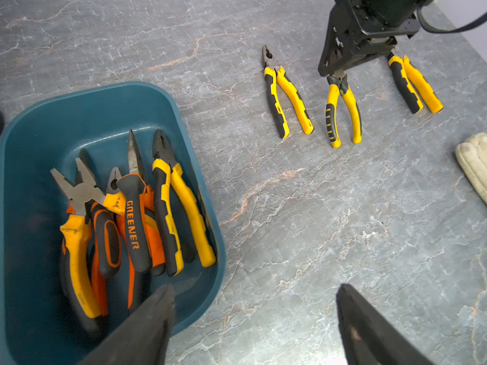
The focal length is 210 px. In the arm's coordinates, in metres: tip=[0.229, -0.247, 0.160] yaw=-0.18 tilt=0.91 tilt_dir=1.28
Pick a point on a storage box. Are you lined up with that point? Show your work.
Storage box: at (20, 220)
Spot straight below the gripper: (233, 287)
Error right in the image ≈ -0.189 m
Error up in the image ≈ 0.051 m
Image right, in the arm's axes = (cos(yaw), sin(yaw)) = (cos(-0.18), sin(-0.18)) = (0.984, -0.179)
Image up, in the arm's axes = (-sin(yaw), cos(yaw)) = (0.179, 0.984)
Move = error right × image right + error up × image up = -0.189 × (0.984, -0.179) + 0.051 × (0.179, 0.984) = (-0.177, 0.084) m
New position = tip + move = (0.229, -0.247) + (-0.177, 0.084) = (0.052, -0.163) m
Length of the move = √((-0.177)² + 0.084²) = 0.196 m
Lined up (within 0.02 m)? 0.196 ≥ 0.02, so no
